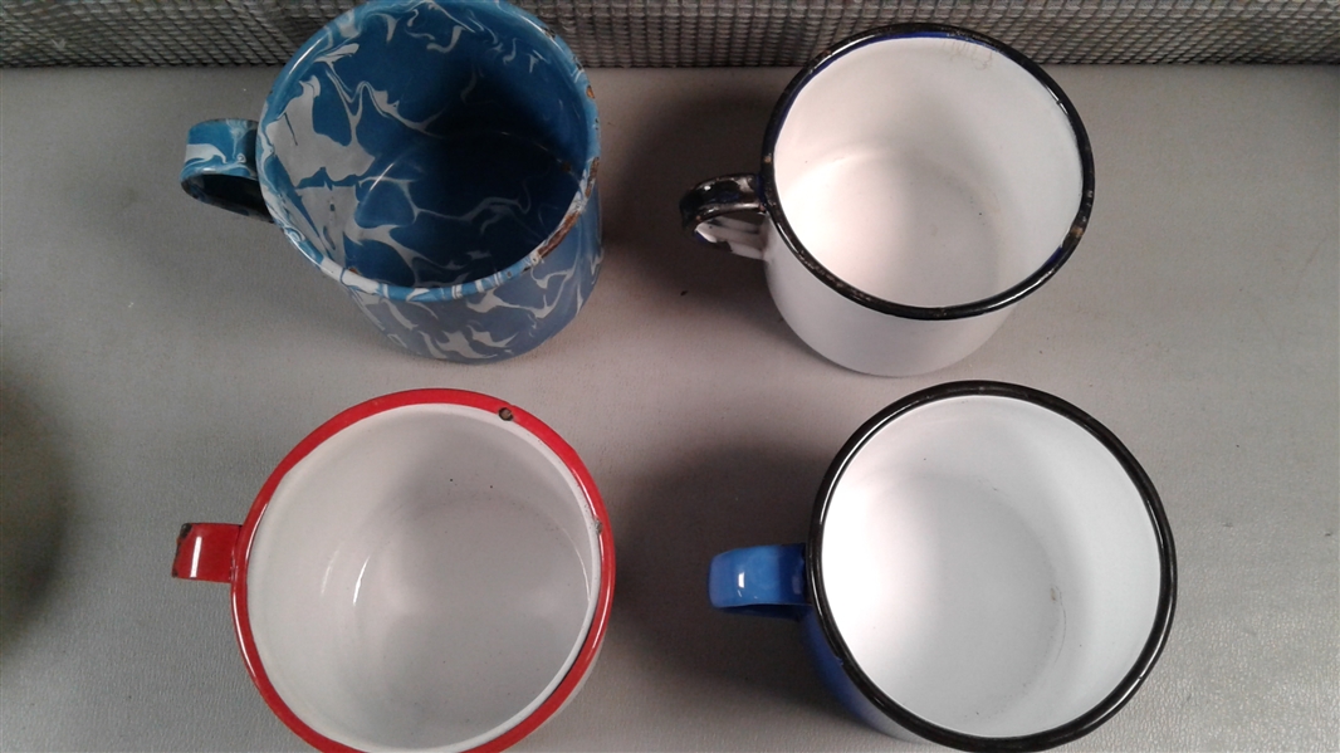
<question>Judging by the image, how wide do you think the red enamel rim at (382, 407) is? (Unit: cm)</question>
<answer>Edge to edge, the red enamel rim at (382, 407) spans 8.4 cm.</answer>
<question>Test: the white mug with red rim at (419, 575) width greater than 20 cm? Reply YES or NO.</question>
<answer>NO</answer>
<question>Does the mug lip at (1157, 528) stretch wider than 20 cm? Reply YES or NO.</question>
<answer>NO</answer>
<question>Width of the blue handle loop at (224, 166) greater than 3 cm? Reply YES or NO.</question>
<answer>NO</answer>
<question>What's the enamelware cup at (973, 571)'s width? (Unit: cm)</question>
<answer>The width of the enamelware cup at (973, 571) is 9.3 cm.</answer>
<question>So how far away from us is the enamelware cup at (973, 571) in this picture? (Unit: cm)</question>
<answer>From where the picture was taken, the enamelware cup at (973, 571) is about 28.3 cm away.</answer>
